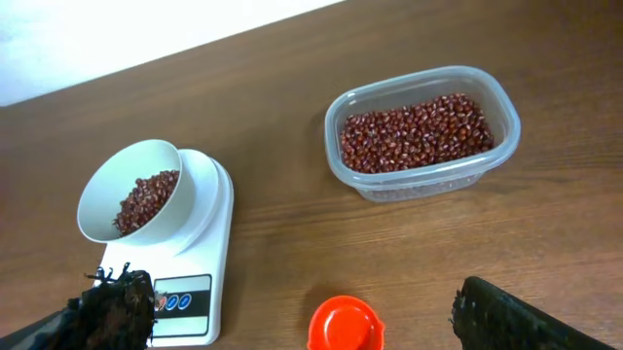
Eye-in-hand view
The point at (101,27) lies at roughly 573 mm from the camera.
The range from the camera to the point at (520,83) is 366 mm.
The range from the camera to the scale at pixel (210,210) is 339 mm.
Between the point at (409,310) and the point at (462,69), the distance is 228 mm.
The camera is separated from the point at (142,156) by 361 mm.
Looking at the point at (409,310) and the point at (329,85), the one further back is the point at (329,85).
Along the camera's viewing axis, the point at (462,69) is 300 mm out.
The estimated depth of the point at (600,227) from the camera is 266 mm.
